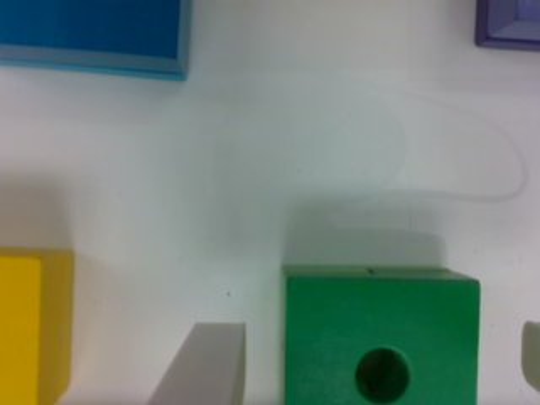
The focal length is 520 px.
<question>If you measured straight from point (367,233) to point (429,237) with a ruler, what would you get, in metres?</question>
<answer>0.022</answer>
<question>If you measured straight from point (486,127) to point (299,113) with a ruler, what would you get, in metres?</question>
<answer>0.067</answer>
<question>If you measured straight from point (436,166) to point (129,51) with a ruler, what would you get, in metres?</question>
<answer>0.110</answer>
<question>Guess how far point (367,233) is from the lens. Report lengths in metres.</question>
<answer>0.183</answer>
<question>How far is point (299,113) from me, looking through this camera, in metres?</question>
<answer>0.182</answer>
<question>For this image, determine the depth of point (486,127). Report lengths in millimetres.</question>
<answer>185</answer>
